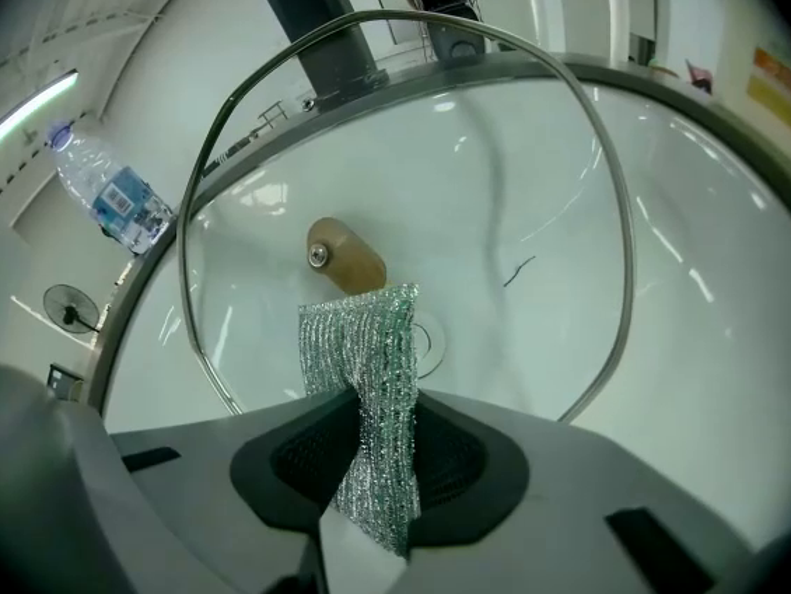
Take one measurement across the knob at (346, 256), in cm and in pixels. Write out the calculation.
Real span ≈ 3.3 cm
Endpoints: (328, 278), (361, 240)
Span in the image = √((361 − 328)² + (278 − 240)²) = 50 px
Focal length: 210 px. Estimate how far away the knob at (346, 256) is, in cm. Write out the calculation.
Depth = focal length × real span / span in the image = 210 × 3.3 / 50 = 13.9 cm
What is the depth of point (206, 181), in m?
0.159
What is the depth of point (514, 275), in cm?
15.6
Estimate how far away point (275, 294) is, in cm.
18.0
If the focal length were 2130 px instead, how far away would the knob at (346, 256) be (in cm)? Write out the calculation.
Depth = focal length × real span / span in the image = 2130 × 3.3 / 50 = 140.6 cm
